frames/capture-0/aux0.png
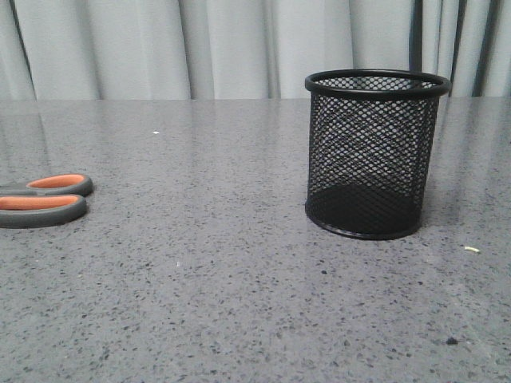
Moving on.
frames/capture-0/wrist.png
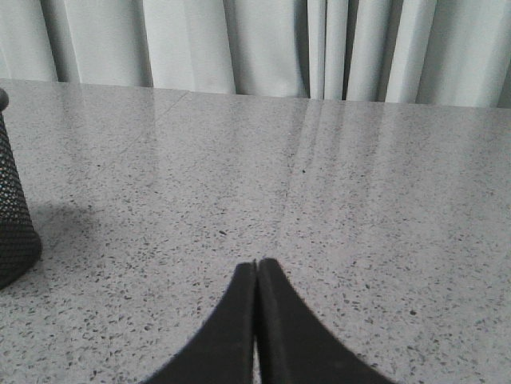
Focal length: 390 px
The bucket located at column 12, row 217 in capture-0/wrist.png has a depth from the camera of 0.219 m.
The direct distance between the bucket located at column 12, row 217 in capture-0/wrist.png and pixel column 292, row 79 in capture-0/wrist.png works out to 0.490 m.
